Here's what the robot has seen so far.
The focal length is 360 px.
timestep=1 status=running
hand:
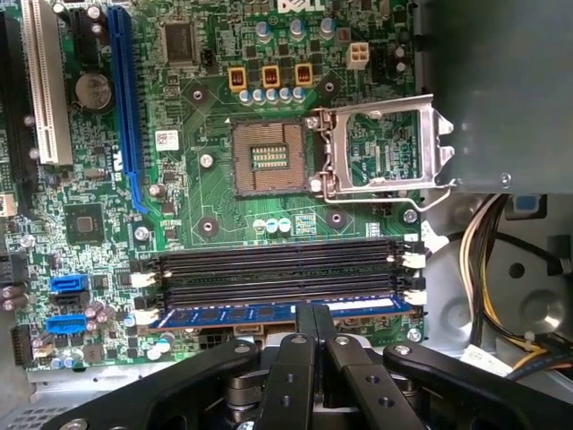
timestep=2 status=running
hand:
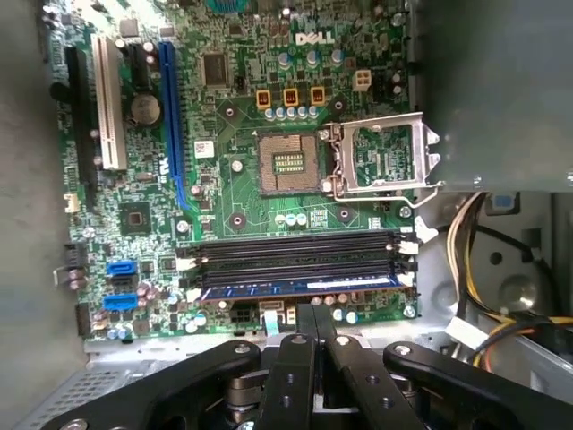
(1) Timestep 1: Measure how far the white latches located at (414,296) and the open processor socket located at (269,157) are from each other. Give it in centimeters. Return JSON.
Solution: {"result_cm": 11.2}
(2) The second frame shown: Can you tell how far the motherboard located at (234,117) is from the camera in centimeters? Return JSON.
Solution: {"result_cm": 24.4}
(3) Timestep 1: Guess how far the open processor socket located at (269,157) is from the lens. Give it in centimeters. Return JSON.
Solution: {"result_cm": 20.3}
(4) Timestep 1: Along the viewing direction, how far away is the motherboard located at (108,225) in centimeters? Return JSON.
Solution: {"result_cm": 20.6}
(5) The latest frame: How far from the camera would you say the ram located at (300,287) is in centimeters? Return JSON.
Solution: {"result_cm": 23.6}
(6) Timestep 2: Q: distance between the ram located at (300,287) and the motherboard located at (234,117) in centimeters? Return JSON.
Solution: {"result_cm": 12.4}
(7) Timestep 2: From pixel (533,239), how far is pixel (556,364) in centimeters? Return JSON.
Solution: {"result_cm": 10.7}
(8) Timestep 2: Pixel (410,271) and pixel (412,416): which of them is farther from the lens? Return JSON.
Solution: {"result": "pixel (410,271)"}
